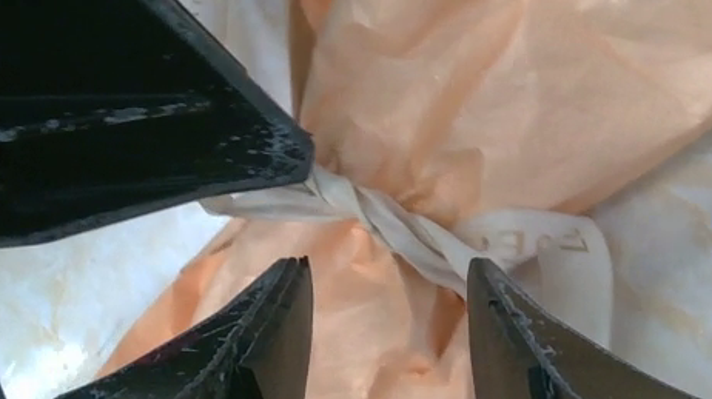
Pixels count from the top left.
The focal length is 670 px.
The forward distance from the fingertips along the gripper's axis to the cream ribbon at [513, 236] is 0.025m.
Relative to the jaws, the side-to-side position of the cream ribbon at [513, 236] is 0.034m right.
